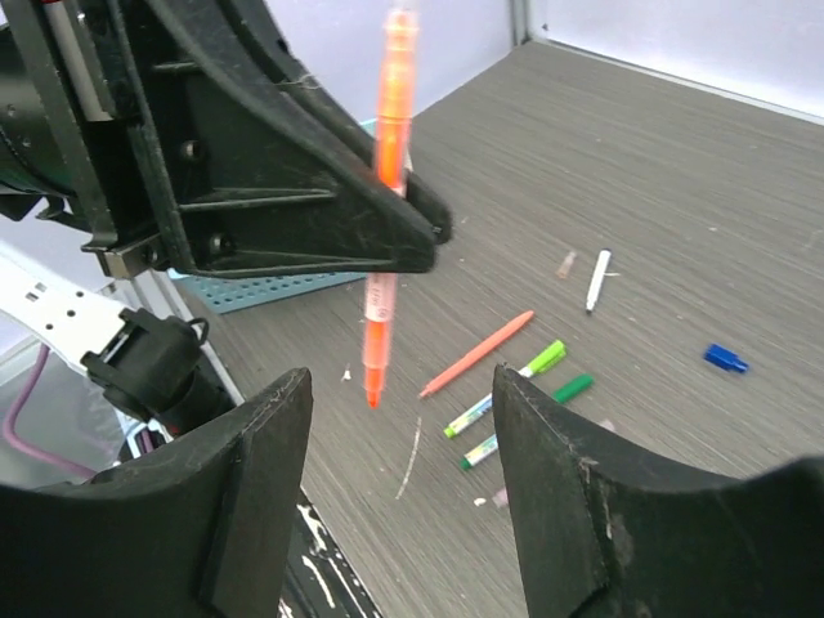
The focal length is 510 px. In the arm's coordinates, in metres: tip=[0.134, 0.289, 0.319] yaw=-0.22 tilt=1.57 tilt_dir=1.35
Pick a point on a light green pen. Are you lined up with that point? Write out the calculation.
Light green pen: at (550, 357)
Where the gripper would land if lowered straight down: (497, 594)
Error right in the picture: about 0.072 m
Error up in the picture: about 0.194 m
Picture right, in the arm's axes = (cos(yaw), sin(yaw)) = (cos(-0.22), sin(-0.22)) = (0.976, -0.218)
Picture up, in the arm's axes = (-sin(yaw), cos(yaw)) = (0.218, 0.976)
Move = error right * picture right + error up * picture up = 0.072 * (0.976, -0.218) + 0.194 * (0.218, 0.976) = (0.113, 0.174) m
Target = tip + move = (0.134, 0.289) + (0.113, 0.174) = (0.247, 0.463) m
Distance to move = sqrt(0.113^2 + 0.174^2) = 0.207 m
Lined up (within 0.02 m)? 0.207 >= 0.02, so no
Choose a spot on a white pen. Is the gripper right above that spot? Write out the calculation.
White pen: at (599, 273)
Where the gripper would land if lowered straight down: (497, 594)
Error right in the picture: about 0.139 m
Error up in the picture: about 0.289 m
Picture right, in the arm's axes = (cos(yaw), sin(yaw)) = (cos(-0.22), sin(-0.22)) = (0.976, -0.218)
Picture up, in the arm's axes = (-sin(yaw), cos(yaw)) = (0.218, 0.976)
Move = error right * picture right + error up * picture up = 0.139 * (0.976, -0.218) + 0.289 * (0.218, 0.976) = (0.199, 0.252) m
Target = tip + move = (0.134, 0.289) + (0.199, 0.252) = (0.333, 0.541) m
Distance to move = sqrt(0.199^2 + 0.252^2) = 0.321 m
Lined up (within 0.02 m)? 0.321 >= 0.02, so no
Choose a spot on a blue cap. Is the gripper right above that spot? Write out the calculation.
Blue cap: at (716, 354)
Where the gripper would land if lowered straight down: (497, 594)
Error right in the picture: about 0.211 m
Error up in the picture: about 0.173 m
Picture right, in the arm's axes = (cos(yaw), sin(yaw)) = (cos(-0.22), sin(-0.22)) = (0.976, -0.218)
Picture up, in the arm's axes = (-sin(yaw), cos(yaw)) = (0.218, 0.976)
Move = error right * picture right + error up * picture up = 0.211 * (0.976, -0.218) + 0.173 * (0.218, 0.976) = (0.244, 0.123) m
Target = tip + move = (0.134, 0.289) + (0.244, 0.123) = (0.378, 0.412) m
Distance to move = sqrt(0.244^2 + 0.123^2) = 0.273 m
Lined up (within 0.02 m)? 0.273 >= 0.02, so no
